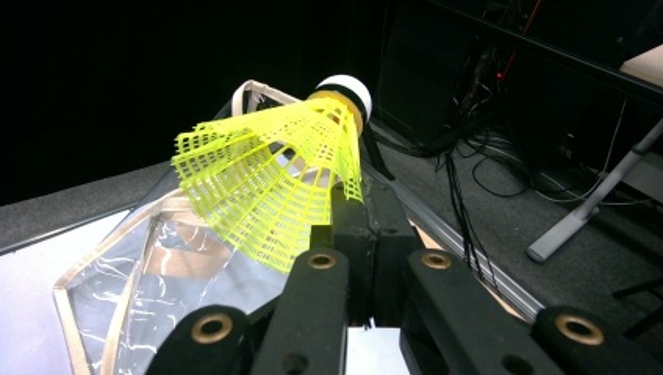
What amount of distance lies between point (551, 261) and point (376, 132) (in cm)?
99.7

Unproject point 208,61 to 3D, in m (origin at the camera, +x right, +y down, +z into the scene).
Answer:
(-0.420, -0.438, 1.170)

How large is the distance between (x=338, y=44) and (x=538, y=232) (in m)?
1.13

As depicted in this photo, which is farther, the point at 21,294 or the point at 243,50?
the point at 243,50

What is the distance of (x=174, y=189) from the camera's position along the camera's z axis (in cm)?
38.7

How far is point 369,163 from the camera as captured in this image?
1587 mm

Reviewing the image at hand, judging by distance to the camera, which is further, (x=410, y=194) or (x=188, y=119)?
(x=410, y=194)

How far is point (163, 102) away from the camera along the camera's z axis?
1.16 meters

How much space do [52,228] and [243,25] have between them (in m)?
0.99

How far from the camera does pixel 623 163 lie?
1.23m

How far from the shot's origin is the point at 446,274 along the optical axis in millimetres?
67

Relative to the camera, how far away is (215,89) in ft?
4.12

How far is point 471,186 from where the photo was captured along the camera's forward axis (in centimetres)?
157.7

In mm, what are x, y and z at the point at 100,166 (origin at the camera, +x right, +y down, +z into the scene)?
(-787, -75, 1157)

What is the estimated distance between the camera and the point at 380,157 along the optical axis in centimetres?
157.8

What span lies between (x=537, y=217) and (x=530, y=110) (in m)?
0.51

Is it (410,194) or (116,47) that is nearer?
(116,47)
